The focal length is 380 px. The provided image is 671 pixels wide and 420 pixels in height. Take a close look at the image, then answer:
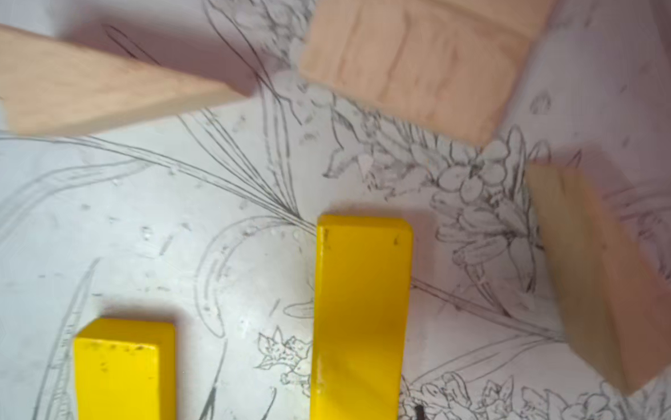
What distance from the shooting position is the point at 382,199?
13.2 cm

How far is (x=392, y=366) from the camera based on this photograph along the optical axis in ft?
0.41

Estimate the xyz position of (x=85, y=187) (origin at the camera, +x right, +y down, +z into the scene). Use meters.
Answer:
(-0.086, -0.007, 0.130)

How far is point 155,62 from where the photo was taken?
0.406 feet

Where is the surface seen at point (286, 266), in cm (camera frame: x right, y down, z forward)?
(-1.8, 1.9, 13.5)

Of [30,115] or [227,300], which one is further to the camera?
[227,300]

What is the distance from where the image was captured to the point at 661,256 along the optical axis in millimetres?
137

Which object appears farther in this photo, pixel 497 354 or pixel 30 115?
pixel 497 354

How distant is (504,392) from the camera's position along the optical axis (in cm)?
14.5

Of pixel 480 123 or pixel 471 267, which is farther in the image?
pixel 471 267

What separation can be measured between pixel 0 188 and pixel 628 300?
20.0 cm

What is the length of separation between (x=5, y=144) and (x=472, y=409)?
0.619 feet

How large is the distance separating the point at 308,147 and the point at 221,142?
0.03m

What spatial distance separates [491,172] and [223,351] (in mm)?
112

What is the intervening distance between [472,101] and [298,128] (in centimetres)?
5.3

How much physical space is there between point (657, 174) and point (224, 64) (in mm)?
145

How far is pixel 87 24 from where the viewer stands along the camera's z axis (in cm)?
12.2

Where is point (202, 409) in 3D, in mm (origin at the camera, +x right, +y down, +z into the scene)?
(-52, 72, 144)

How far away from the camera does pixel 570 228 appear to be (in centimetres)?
11.5

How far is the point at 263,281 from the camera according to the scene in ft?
0.45

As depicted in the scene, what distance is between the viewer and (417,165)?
130 mm
